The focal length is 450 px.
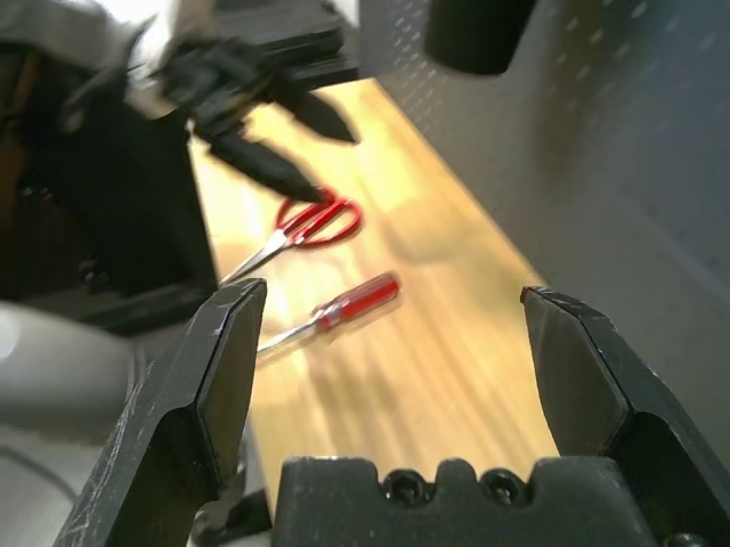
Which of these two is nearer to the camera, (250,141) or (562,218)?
(250,141)

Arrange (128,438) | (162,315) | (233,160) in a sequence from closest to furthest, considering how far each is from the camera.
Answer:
(128,438), (233,160), (162,315)

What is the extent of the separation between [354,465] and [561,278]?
0.390 metres

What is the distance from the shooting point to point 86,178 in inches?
35.03

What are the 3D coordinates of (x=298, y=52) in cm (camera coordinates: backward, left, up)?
(-97.0, 12.9, 47.9)

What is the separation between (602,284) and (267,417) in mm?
283

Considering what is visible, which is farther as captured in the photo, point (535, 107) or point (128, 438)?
point (535, 107)

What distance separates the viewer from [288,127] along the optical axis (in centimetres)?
62.5

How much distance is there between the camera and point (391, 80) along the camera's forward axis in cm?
64.9

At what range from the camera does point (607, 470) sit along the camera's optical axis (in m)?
0.061

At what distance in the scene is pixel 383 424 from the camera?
34.6 centimetres

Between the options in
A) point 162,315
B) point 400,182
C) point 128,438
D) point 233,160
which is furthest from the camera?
point 162,315

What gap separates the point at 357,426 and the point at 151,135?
0.632 meters

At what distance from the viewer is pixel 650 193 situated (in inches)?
11.51

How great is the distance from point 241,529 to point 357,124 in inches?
28.17

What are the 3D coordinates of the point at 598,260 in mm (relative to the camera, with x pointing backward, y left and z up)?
(-355, -189, 12)

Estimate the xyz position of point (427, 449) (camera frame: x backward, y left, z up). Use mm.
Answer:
(-332, -51, -128)

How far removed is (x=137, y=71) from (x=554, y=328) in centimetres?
30.1

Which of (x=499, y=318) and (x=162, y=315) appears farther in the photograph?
(x=162, y=315)

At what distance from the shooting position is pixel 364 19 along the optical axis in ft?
2.233

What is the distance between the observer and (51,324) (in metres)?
0.380

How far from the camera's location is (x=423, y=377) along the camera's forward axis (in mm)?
370

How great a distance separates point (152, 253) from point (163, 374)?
110.9 cm
